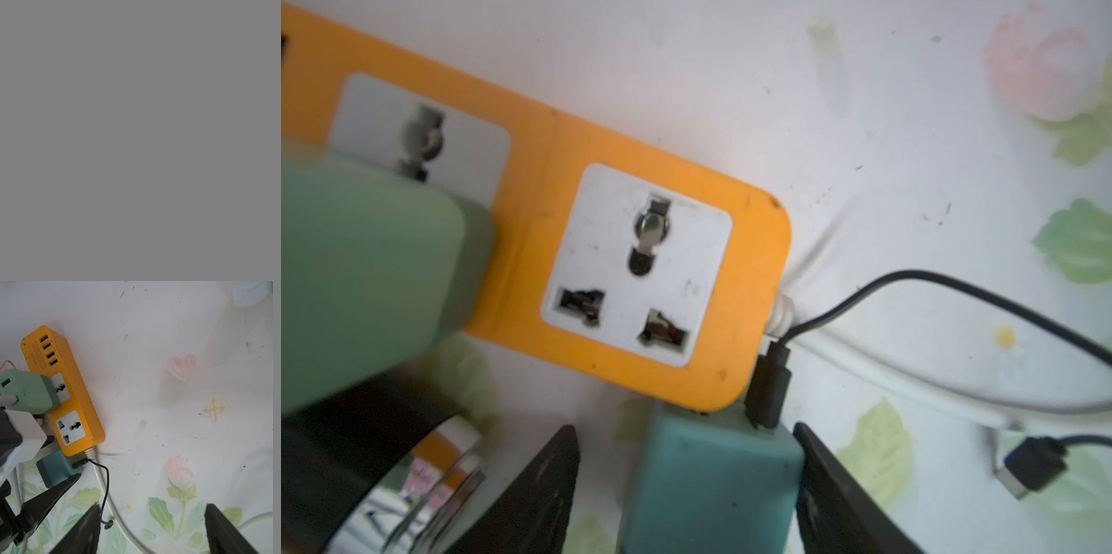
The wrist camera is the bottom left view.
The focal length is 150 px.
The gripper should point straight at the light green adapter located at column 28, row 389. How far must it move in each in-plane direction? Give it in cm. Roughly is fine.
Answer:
13 centimetres left; 5 centimetres up.
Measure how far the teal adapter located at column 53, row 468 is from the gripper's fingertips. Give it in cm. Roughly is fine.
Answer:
18 centimetres.
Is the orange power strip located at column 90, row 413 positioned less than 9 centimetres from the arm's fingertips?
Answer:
No.
